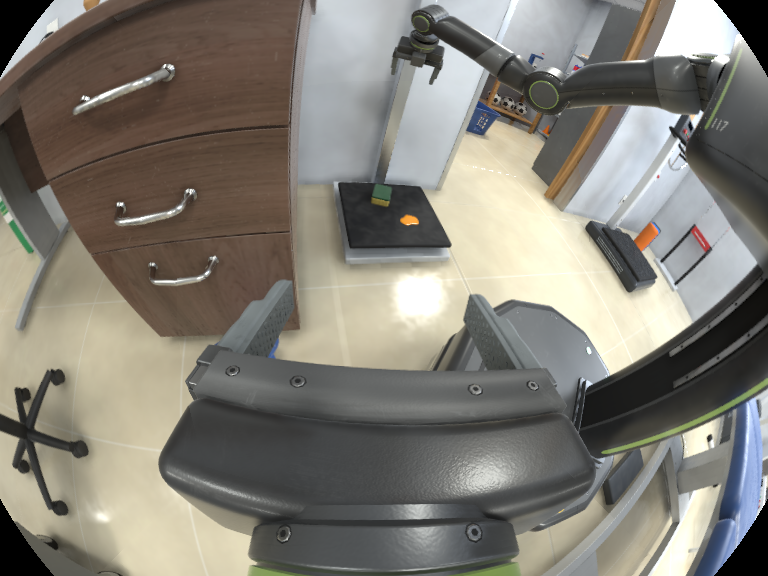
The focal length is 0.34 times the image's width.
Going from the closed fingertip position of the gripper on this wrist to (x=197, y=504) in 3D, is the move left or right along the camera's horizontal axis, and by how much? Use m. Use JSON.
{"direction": "left", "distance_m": 0.043}

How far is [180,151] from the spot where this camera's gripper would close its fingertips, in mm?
300

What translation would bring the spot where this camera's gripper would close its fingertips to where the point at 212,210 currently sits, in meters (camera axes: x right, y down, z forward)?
(-0.237, -0.116, 0.140)

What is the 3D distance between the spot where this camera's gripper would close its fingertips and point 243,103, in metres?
0.256

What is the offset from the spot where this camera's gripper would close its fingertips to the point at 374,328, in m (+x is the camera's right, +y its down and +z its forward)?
(-0.025, 0.104, 0.566)

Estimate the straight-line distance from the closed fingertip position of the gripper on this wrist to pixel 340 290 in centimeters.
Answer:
62.8

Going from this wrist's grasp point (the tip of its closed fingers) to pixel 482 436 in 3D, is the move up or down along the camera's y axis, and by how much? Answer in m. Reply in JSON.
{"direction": "down", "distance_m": 0.028}

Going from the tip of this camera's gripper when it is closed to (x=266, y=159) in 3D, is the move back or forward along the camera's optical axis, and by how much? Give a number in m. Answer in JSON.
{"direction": "forward", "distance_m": 0.108}

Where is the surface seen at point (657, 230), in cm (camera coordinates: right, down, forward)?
(255.7, -53.8, 146.9)

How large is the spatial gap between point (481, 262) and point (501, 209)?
51.3 centimetres

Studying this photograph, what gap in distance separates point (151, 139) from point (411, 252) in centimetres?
79.6

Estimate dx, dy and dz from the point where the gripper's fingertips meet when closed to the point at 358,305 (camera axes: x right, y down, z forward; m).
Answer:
(-0.072, 0.042, 0.598)

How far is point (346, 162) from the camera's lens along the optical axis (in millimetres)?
1012

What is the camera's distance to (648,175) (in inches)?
41.99

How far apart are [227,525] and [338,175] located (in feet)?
3.820

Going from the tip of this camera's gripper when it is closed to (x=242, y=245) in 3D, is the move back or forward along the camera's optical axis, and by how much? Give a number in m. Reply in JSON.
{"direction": "forward", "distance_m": 0.209}

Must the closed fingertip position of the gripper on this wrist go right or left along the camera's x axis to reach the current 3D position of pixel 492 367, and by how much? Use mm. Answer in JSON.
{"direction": "right", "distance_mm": 55}

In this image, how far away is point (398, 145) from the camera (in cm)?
99.4

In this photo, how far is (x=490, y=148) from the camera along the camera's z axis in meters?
1.934

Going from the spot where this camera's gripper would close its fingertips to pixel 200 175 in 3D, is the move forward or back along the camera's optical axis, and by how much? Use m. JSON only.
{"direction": "forward", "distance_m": 0.092}
